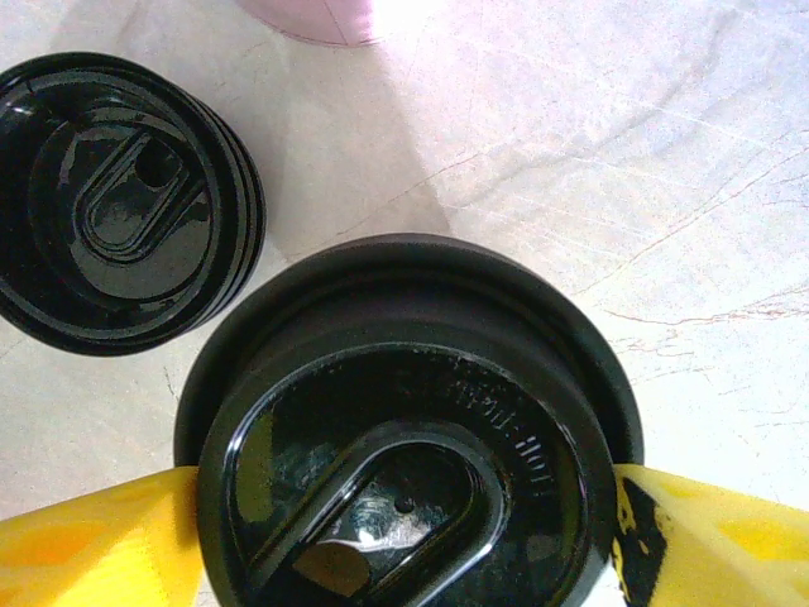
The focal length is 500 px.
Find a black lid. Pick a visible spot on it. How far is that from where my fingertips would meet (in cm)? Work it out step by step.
Where the fingertips would meet: pixel (406, 492), depth ~ 9.3 cm
Black lid: pixel (133, 202), depth ~ 16.5 cm
Ahead = object depth - fingertip depth = 16.5 - 9.3 = 7.2 cm
Right of the fingertips ~ -9.0 cm
Down from the fingertips ~ -6.9 cm
Total distance = sqrt(ahead**2 + right**2 + down**2) = sqrt(7.2**2 + (-9.0)**2 + (-6.9)**2) = 13.4 cm
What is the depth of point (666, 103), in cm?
17.8
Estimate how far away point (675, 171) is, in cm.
18.4
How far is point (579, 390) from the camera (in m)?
0.081
